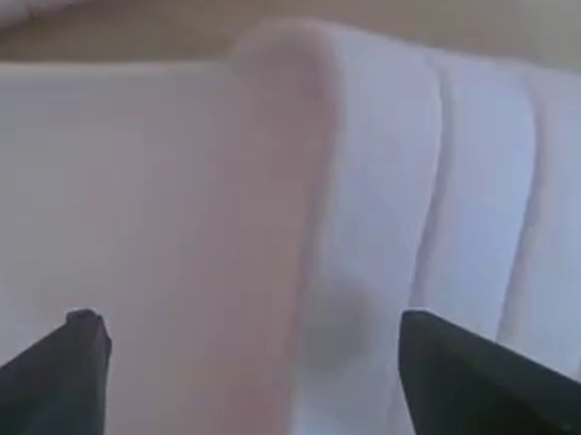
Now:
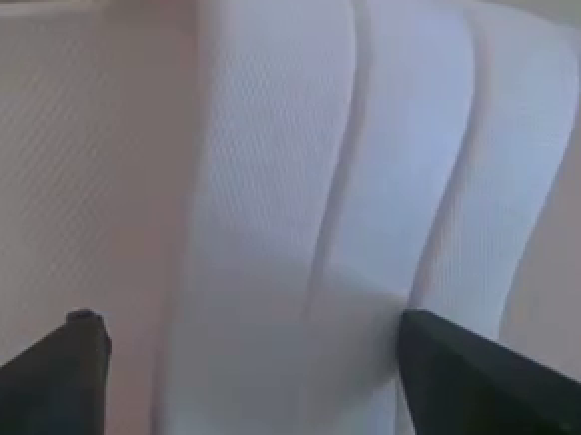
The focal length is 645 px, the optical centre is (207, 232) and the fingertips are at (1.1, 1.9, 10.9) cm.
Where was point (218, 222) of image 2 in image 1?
[332, 261]
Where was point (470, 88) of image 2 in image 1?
[532, 149]
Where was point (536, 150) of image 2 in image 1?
out of view
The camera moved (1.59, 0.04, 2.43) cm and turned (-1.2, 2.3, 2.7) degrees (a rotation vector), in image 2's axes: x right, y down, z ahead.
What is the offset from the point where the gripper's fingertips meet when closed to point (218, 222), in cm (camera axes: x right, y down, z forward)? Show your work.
In image 1: (332, 261)
Lens distortion: small
Without the rotation = (332, 261) rotated by (1.2, -2.3, -2.7) degrees = (306, 242)
Shift in x = 306 - 218 = 88 px
Pixels from centre = 306 - 207 = 99 px
Depth = (focal length · move right - pixels from centre · move ahead) / shift = (645 · 1.59 - 99 · 2.43) / 88 = (1025.55 - 240.57) / 88 = 784.98 / 88 = 8.9 cm
Right of the camera = (x - centre x) · depth / focal length = (218 - 207) · 8.9 / 645 = 0.2 cm
Down from the camera = (y - centre y) · depth / focal length = (222 - 232) · 8.9 / 645 = -0.1 cm
Offset = (right, down, depth) - fingertips = (0.2, -0.1, 8.9) - (1.1, 1.9, 10.9) = (-0.9, -2.0, -2.0) cm
Is that point where the fingertips would close? no
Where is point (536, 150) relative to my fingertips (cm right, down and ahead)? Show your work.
In image 1: out of view, so can't triangulate
Estimated depth ≈ 11.3 cm
Right of the camera = (x - centre x) · depth / focal length = (536 - 207) · 11.3 / 645 = 5.8 cm
Down from the camera = (y - centre y) · depth / focal length = (150 - 232) · 11.3 / 645 = -1.4 cm
Offset = (right, down, depth) - fingertips = (5.8, -1.4, 11.3) - (1.1, 1.9, 10.9) = (4.7, -3.3, 0.4) cm
Is that point where the fingertips would close? no
